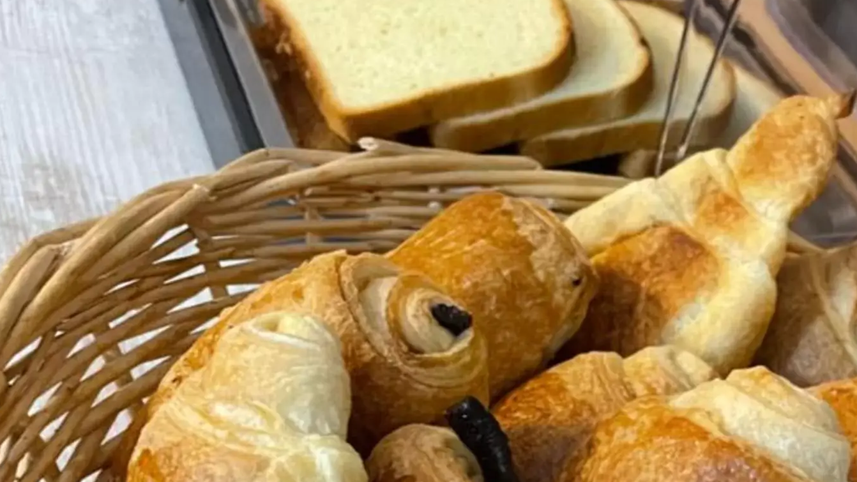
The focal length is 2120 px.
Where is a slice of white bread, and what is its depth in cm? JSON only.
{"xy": [419, 36], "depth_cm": 80.0}
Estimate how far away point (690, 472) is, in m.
0.53
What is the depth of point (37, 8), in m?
0.80
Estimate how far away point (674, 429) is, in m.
0.54
